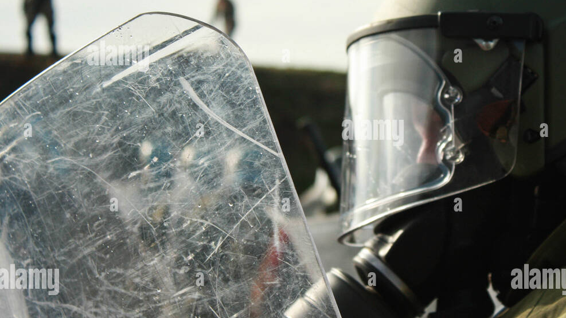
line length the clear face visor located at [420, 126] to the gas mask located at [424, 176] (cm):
4
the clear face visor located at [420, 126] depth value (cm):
88
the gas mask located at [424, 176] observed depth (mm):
863
